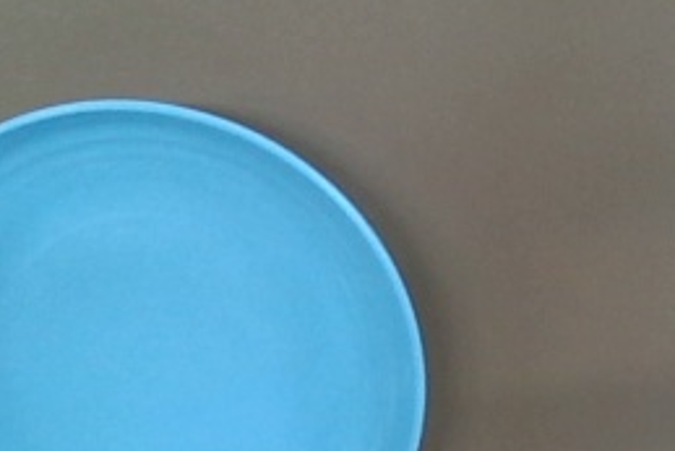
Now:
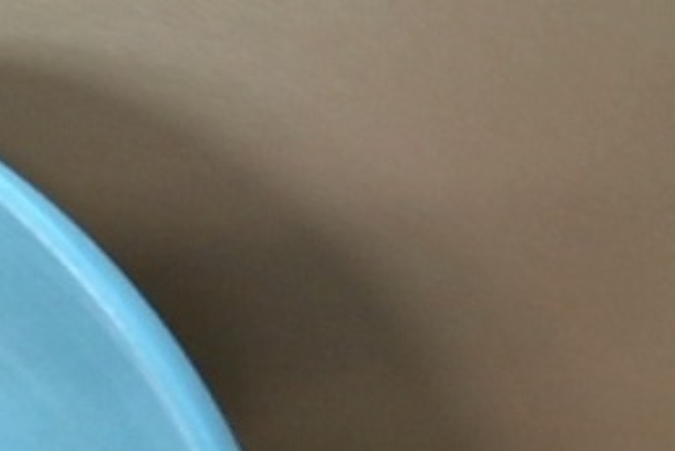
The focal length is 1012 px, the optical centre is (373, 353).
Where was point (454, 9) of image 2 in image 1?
[480, 33]
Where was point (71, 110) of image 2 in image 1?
[277, 55]
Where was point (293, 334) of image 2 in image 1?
[377, 181]
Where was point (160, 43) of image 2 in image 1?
[333, 28]
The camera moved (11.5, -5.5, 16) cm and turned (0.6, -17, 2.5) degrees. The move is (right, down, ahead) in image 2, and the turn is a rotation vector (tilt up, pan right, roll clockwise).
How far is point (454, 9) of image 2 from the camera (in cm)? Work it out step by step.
In image 1: (480, 33)
Lens distortion: small
Corrected for the turn = (480, 33) rotated by (-0.6, 17, -2.5) degrees = (787, 9)
Shift in x = 787 - 454 = 333 px
Pixels from centre = 787 - 373 = 414 px
Depth = (focal length * move right - pixels from centre * move ahead) / shift = (1012 * 11.5 - 414 * 16) / 333 = (11638 - 6624) / 333 = 5014 / 333 = 15.1 cm
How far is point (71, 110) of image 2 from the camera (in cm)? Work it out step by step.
In image 1: (277, 55)
Lens distortion: small
Corrected for the turn = (277, 55) rotated by (-0.6, 17, -2.5) degrees = (567, 60)
Shift in x = 567 - 71 = 496 px
Pixels from centre = 567 - 373 = 194 px
Depth = (focal length * move right - pixels from centre * move ahead) / shift = (1012 * 11.5 - 194 * 16) / 496 = (11638 - 3104) / 496 = 8534 / 496 = 17.2 cm
